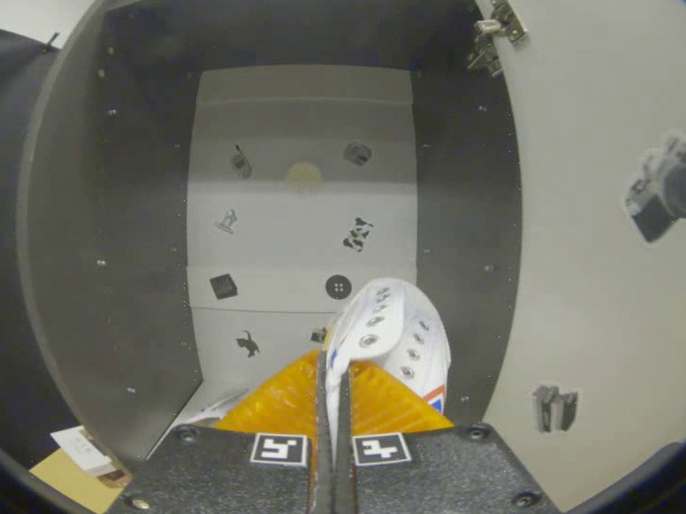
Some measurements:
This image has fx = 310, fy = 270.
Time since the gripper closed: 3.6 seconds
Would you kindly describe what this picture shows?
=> A gripper with orange fingers holds a white lace-up style shoe in front of an open cabinet with dark side walls and small pictures stuck on its pale back and door.
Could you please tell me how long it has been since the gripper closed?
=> It has been 3.6 seconds since the gripper closed.
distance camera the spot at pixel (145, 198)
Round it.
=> 0.28 meters
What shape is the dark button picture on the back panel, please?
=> The button picture is round.
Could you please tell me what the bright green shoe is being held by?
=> The shoe is white; a gripper holds it.
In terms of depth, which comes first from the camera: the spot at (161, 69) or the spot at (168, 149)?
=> the spot at (161, 69)
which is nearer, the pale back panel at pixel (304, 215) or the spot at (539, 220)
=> the spot at (539, 220)
